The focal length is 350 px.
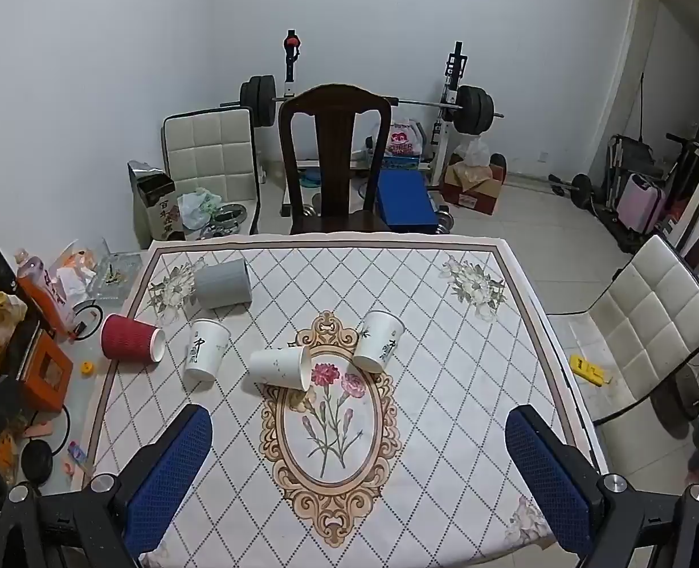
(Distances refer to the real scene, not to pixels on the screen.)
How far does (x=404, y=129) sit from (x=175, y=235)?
157.3cm

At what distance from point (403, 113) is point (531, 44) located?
3.678 ft

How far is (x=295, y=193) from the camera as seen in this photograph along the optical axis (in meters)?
1.392

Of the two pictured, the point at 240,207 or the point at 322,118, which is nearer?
the point at 322,118

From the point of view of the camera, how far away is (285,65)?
1893mm

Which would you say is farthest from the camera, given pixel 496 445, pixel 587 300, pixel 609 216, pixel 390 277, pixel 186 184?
pixel 609 216

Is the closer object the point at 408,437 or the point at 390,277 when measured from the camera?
the point at 408,437

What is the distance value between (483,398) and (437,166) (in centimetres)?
203.8

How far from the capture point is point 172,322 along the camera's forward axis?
0.641 m

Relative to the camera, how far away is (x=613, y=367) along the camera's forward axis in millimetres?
923

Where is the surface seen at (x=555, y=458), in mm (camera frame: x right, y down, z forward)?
(56, 46, 74)

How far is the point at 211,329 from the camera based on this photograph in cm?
55.8

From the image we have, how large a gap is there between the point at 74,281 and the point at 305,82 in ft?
6.251

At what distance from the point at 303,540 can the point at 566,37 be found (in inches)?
120.25

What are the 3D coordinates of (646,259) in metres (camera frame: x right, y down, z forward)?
(0.970, -0.100, 0.848)

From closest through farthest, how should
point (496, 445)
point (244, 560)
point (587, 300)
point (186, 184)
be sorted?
point (244, 560)
point (496, 445)
point (186, 184)
point (587, 300)

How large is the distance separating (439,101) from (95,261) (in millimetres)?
2269

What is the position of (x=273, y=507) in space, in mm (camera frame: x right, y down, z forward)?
(-111, 315, 418)

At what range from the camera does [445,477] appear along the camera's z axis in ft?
1.504

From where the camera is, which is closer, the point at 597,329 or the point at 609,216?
the point at 597,329

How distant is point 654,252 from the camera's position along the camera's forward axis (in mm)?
818

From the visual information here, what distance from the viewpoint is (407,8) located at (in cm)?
167.1

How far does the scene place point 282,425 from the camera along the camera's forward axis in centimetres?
51.2
